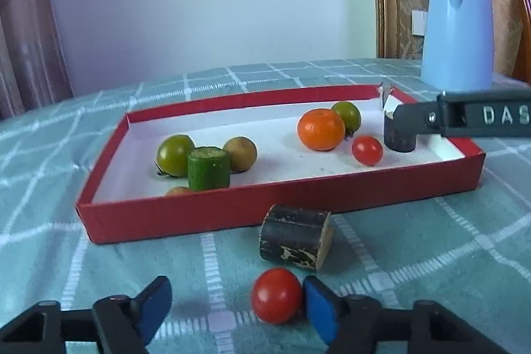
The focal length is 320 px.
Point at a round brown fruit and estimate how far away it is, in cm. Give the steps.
Pixel: (242, 153)
Edge pixels: (236, 137), (247, 170)
Size in the image = sqrt((247 - 236)^2 + (170 - 137)^2) = 35 px
True size: about 2.9 cm
Depth = focal length * true size / size in the image = 320 * 2.9 / 35 = 26.5 cm
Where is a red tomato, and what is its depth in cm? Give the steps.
Pixel: (276, 292)
Edge pixels: (258, 317), (294, 275)
Size in the image = sqrt((294 - 258)^2 + (317 - 275)^2) = 55 px
True size: about 2.6 cm
Depth = focal length * true size / size in the image = 320 * 2.6 / 55 = 15.1 cm
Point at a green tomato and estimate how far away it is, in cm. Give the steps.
Pixel: (173, 153)
Edge pixels: (168, 174), (180, 134)
Size in the image = sqrt((180 - 168)^2 + (174 - 134)^2) = 42 px
True size: about 3.5 cm
Depth = focal length * true size / size in the image = 320 * 3.5 / 42 = 26.7 cm
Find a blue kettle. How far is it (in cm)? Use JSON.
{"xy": [460, 45], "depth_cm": 41.7}
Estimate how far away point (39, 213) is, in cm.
25.5
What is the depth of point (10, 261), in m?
0.204
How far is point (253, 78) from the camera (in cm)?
55.2
